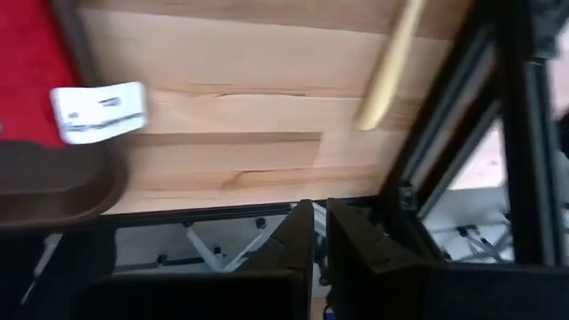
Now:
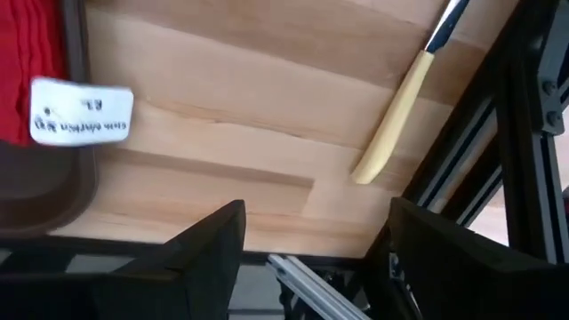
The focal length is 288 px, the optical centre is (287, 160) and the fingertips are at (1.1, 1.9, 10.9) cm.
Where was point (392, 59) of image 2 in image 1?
[384, 6]
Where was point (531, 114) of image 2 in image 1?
[525, 40]
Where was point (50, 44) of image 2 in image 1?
[57, 56]
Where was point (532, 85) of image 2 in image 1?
[528, 10]
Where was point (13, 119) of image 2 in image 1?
[44, 127]
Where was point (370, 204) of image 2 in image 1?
[378, 146]
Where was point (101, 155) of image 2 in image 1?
[124, 142]
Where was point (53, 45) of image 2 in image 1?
[60, 56]
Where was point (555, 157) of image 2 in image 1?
[549, 82]
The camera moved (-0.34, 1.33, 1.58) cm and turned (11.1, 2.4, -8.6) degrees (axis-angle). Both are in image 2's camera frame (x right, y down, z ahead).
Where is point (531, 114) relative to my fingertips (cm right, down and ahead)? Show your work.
Same point in image 1: (525, 40)
Lens distortion: small
Without the rotation = (525, 40) rotated by (-11.1, -2.4, 8.6) degrees = (505, 136)
Parallax in x = 505 - 531 = -26 px
Pixels from centre = 505 - 287 = 218 px
Depth = (focal length · move right - pixels from centre · move ahead) / parallax = (288 · (-0.34) - 218 · 1.58) / (-26) = (-97.92 - 344.44) / (-26) = -442.36 / (-26) = 17.0 cm
Right of the camera ≈ 14.6 cm
Down from the camera ≈ -2.8 cm
Offset = (right, down, depth) - fingertips = (14.6, -2.8, 17.0) - (1.1, 1.9, 10.9) = (13.5, -4.7, 6.1) cm
Between the fingers? no
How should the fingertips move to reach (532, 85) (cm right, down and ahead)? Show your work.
Same point in image 1: (528, 10)
Lens distortion: small
Without the rotation = (528, 10) rotated by (-11.1, -2.4, 8.6) degrees = (508, 111)
Parallax in y = 111 - 85 = 26 px
Pixels from centre = 111 - 160 = -49 px
Depth = (focal length · move down - pixels from centre · move ahead) / parallax = (288 · 1.33 - (-49) · 1.58) / 26 = (383.04 - (-77.42)) / 26 = 460.46 / 26 = 17.7 cm
Right of the camera ≈ 15.3 cm
Down from the camera ≈ -4.7 cm
Offset = (right, down, depth) - fingertips = (15.3, -4.7, 17.7) - (1.1, 1.9, 10.9) = (14.2, -6.6, 6.8) cm
Between the fingers? no
